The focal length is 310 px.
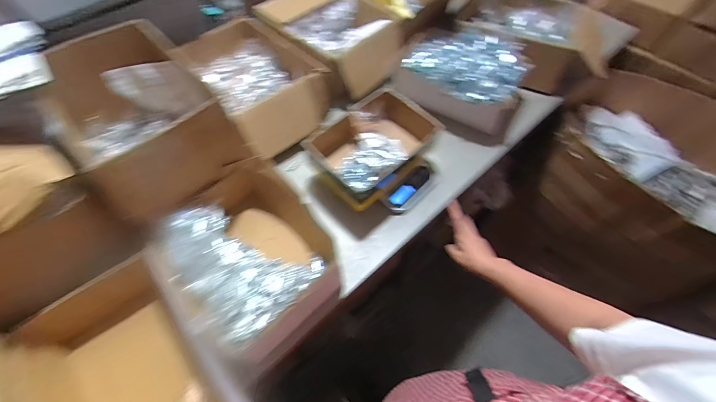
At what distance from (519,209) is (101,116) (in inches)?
50.44

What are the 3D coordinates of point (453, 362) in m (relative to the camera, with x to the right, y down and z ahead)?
(0.461, 0.780, 1.516)

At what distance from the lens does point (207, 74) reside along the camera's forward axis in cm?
80.3

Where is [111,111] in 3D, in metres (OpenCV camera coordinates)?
(-0.525, -0.191, 0.670)

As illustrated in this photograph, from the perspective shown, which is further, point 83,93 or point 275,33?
point 275,33

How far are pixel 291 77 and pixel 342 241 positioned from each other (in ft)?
1.63

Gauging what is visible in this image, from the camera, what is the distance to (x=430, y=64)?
30.53 inches

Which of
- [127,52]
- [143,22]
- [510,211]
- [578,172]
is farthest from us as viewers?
[510,211]

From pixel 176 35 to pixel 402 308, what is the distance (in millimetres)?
1445

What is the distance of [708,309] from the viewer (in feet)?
2.89

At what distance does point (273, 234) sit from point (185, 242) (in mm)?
178

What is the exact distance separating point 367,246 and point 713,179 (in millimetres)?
1242

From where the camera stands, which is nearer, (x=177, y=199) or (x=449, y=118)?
(x=177, y=199)

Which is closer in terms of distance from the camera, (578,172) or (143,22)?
(143,22)

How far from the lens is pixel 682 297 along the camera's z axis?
91.6 cm

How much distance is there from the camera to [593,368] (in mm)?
331

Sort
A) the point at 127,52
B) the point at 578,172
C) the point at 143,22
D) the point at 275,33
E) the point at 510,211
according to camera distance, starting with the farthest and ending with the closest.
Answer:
the point at 510,211 → the point at 578,172 → the point at 275,33 → the point at 127,52 → the point at 143,22

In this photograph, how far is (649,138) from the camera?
1.09 m

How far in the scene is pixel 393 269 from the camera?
1.58 metres

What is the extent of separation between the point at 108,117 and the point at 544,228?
1.32 meters

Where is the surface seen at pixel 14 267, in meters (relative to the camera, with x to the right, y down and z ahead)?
(-0.498, 0.096, 0.456)

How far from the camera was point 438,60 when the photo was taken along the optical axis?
775mm

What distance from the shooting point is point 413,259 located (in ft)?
5.08
